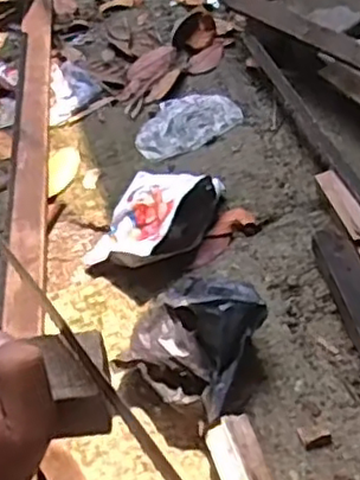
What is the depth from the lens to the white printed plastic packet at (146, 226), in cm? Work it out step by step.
Opposite edges: (86, 270), (223, 184)
True span across the view ≈ 26.4 cm
Apparent span = √((223 − 86)² + (270 − 184)²) = 162 px
Focal length ≈ 720 px
Depth = focal length × true span / apparent span = 720 × 26.4 / 162 = 117.3 cm
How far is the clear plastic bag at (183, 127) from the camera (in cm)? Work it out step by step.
Opposite edges: (135, 145), (241, 109)
True span across the view ≈ 22.0 cm
Apparent span = √((241 − 135)² + (145 − 109)²) = 112 px
Depth = focal length × true span / apparent span = 720 × 22.0 / 112 = 141.4 cm
